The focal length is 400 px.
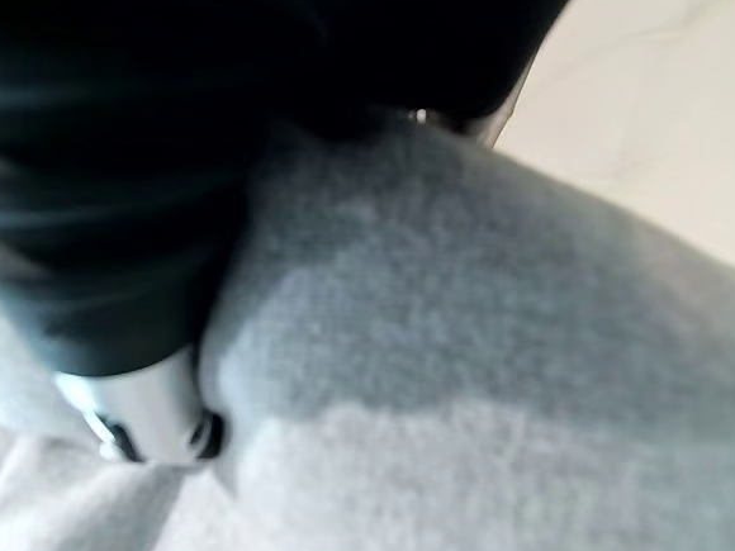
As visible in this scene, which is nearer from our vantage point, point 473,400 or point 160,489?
point 473,400

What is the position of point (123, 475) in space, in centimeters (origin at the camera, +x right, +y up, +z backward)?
(-5.8, -4.7, -8.8)

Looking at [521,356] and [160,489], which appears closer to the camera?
[521,356]

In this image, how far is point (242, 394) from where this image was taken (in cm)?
7.2

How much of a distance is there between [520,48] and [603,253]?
0.120 ft

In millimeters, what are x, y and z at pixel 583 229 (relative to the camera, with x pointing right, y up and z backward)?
(37, 8, -72)

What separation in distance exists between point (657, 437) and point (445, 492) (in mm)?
33

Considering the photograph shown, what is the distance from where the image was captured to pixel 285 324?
68 mm

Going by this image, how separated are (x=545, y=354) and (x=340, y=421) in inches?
1.39

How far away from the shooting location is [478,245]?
0.227 feet

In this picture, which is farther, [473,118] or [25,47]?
[473,118]

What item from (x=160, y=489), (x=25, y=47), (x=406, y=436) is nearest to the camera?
(x=25, y=47)

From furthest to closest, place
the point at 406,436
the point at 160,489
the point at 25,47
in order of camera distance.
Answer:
the point at 160,489 → the point at 406,436 → the point at 25,47

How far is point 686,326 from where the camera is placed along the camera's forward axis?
6.9 cm

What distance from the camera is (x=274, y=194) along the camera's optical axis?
7.1 cm

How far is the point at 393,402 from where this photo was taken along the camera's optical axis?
6.5 centimetres

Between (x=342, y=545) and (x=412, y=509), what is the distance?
0.56 inches

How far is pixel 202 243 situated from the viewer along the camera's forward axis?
6.2 cm

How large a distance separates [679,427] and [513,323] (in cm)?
2.9

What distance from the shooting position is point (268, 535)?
0.074 metres

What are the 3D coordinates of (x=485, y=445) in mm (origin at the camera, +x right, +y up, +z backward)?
(19, -27, -63)

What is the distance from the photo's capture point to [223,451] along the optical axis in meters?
0.079

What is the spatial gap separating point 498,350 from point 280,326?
37 mm
